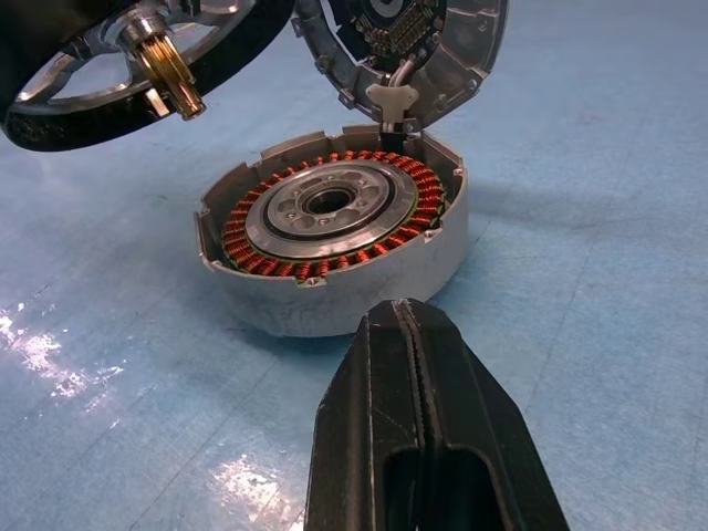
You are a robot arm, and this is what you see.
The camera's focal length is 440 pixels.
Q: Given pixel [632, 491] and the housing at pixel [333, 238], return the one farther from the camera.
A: the housing at pixel [333, 238]
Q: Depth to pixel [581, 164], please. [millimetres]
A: 197 mm
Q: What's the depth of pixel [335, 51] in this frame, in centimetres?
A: 18.3 cm
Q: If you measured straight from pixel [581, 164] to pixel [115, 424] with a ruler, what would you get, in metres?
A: 0.215 m
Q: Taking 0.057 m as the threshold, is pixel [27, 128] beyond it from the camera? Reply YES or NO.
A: YES
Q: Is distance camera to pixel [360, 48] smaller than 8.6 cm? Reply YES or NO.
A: NO
